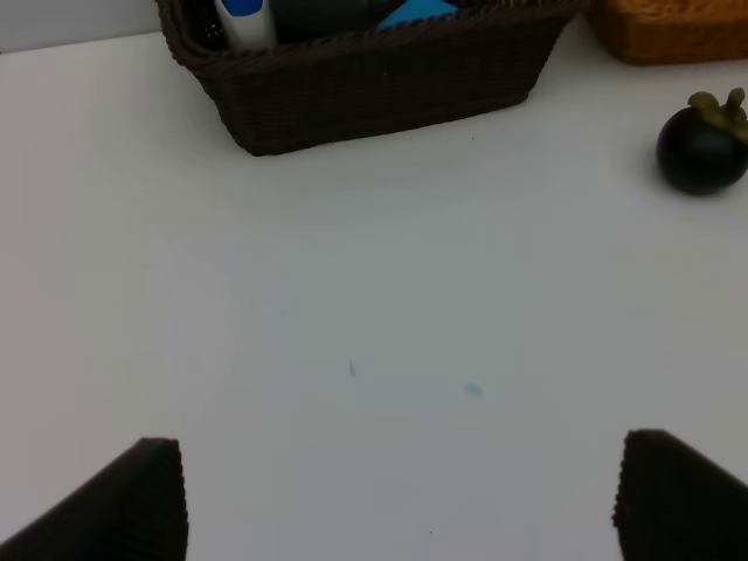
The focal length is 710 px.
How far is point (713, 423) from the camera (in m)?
0.40
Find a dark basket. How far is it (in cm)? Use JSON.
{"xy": [414, 75], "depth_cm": 48.7}
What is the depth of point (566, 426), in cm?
39.7
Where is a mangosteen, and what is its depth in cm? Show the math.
Location: (703, 145)
Opposite edges: (698, 92), (707, 194)
Span in the image = √((707 - 698)² + (194 - 92)²) = 102 px
Physical span ≈ 6.9 cm
Depth = focal length × physical span / span in the image = 710 × 6.9 / 102 = 48.0 cm
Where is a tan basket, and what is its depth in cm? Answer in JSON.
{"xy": [645, 32], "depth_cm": 54.3}
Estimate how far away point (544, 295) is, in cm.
45.1
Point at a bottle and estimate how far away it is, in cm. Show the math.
Location: (255, 28)
Opposite edges: (223, 25), (274, 25)
Span in the image = 274 - 223 = 51 px
Physical span ≈ 3.4 cm
Depth = focal length × physical span / span in the image = 710 × 3.4 / 51 = 47.3 cm
